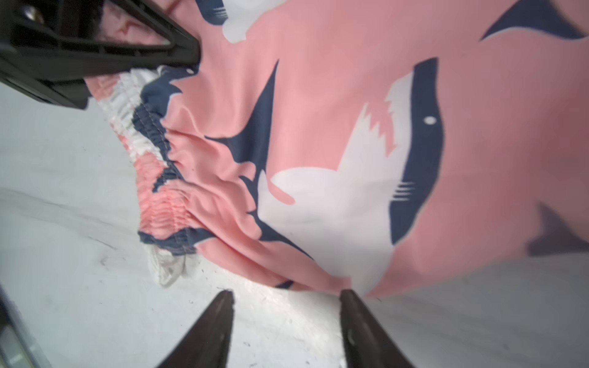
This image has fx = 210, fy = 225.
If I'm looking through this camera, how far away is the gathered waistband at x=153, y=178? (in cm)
approximately 13.3 centimeters
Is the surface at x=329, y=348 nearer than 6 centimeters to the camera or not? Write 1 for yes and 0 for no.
0
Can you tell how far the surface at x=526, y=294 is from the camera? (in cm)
approximately 10.4 centimeters
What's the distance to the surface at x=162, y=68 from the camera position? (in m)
approximately 0.130 meters
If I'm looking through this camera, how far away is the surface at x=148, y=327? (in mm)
approximately 163 millimeters
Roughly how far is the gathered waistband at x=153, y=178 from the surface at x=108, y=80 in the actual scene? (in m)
approximately 0.061 meters
